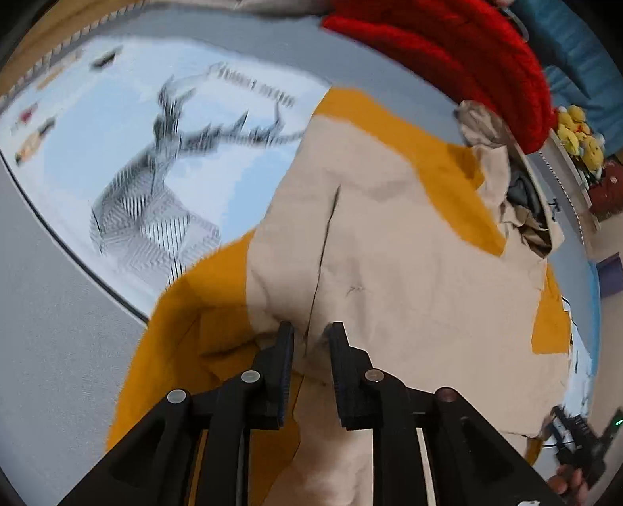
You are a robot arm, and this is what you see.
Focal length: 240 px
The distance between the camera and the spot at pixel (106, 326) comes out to 116 mm.
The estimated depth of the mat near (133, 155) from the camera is 159 mm.
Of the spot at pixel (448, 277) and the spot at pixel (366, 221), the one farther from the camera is the spot at pixel (448, 277).
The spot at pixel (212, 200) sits 169 mm from the camera.
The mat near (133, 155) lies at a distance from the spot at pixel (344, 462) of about 290 mm.
